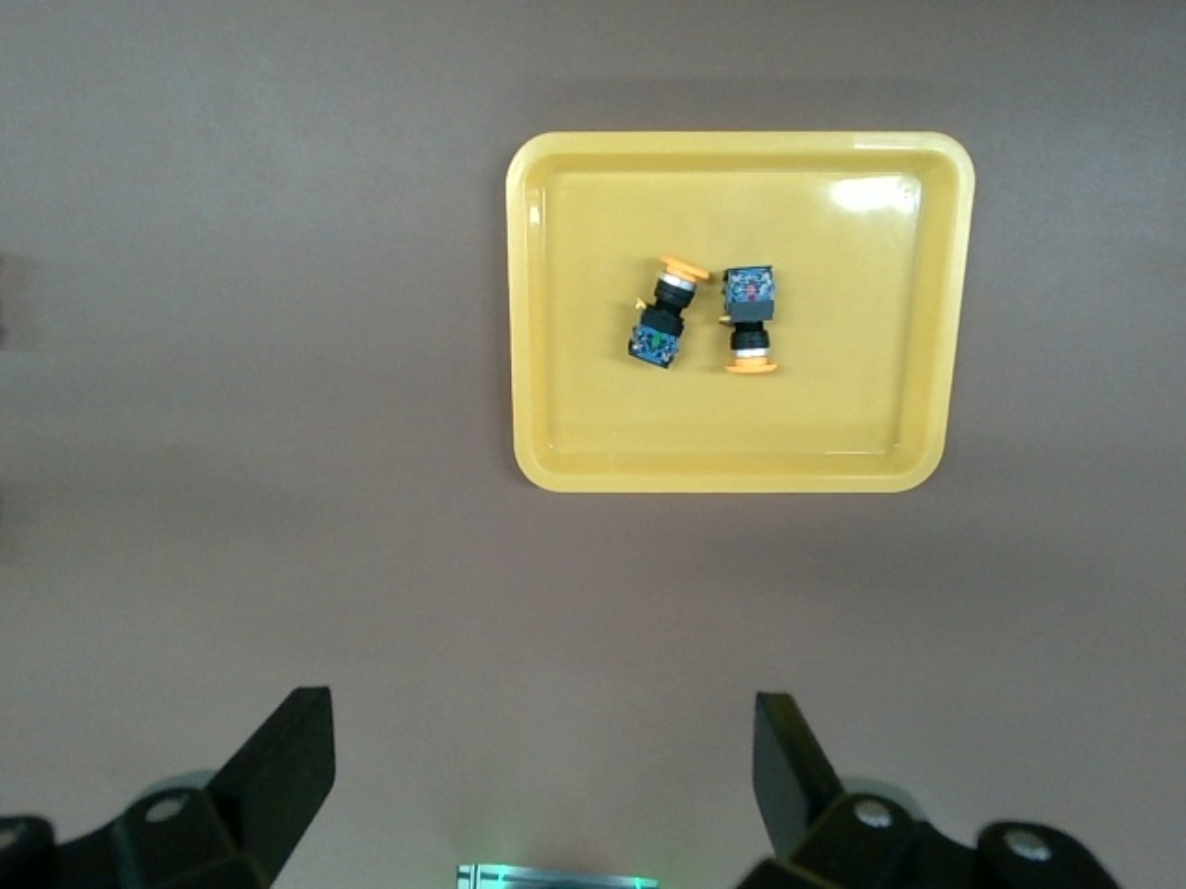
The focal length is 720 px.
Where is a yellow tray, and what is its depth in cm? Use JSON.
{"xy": [858, 217], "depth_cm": 53.6}
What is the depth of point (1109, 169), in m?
0.524
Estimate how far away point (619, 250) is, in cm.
54.6
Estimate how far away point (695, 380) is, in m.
0.570
